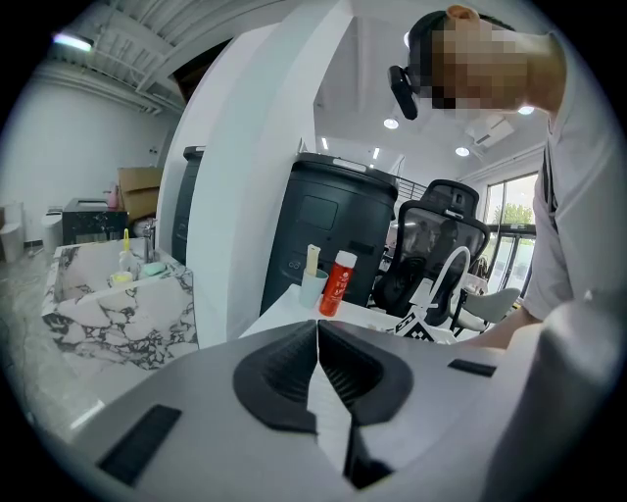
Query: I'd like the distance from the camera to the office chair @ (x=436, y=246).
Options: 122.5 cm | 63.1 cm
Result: 63.1 cm
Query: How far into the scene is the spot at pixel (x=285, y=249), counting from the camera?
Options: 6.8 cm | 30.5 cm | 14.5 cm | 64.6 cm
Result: 64.6 cm
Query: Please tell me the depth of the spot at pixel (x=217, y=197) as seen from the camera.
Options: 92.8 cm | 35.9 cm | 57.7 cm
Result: 35.9 cm
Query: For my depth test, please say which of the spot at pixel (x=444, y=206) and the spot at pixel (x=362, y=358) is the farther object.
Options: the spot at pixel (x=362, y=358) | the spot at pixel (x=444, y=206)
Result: the spot at pixel (x=444, y=206)
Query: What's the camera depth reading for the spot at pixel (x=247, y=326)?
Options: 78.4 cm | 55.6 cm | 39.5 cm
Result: 55.6 cm
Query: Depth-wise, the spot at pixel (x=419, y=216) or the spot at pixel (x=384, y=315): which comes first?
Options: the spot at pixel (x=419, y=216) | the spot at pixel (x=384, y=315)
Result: the spot at pixel (x=384, y=315)
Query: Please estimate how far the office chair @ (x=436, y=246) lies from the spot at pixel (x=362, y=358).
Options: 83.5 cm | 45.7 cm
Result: 83.5 cm
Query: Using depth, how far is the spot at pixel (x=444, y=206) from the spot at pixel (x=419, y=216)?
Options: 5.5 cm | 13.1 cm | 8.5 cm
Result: 13.1 cm
